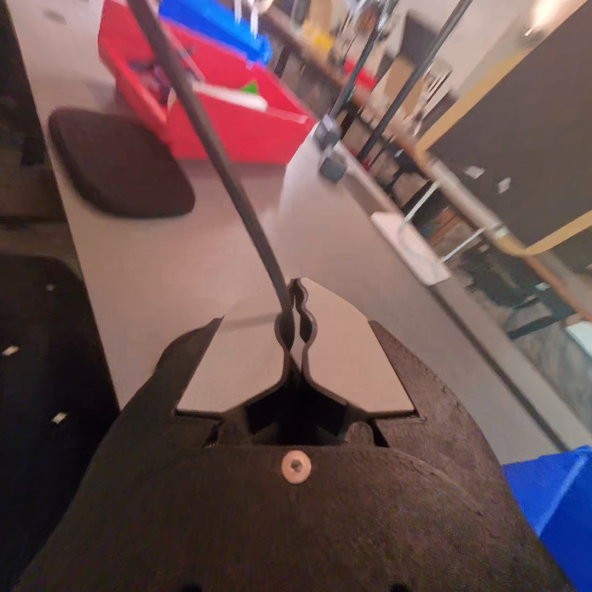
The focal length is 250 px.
For the log: distance between the red bin at 237,128 and the grey table at 192,256? Reply in plain English.
=> My estimate is 0.241 m.
Are the camera and the blue bin at 218,22 separated by more than 2 m?
=> Nope.
For this photo, is the grey table at 192,256 or the red bin at 237,128 closer to the camera? Reply in plain English.
=> the grey table
Depth of the surface at 468,82 from the viewer? Reply in plain English.
=> The depth is 3.792 m.
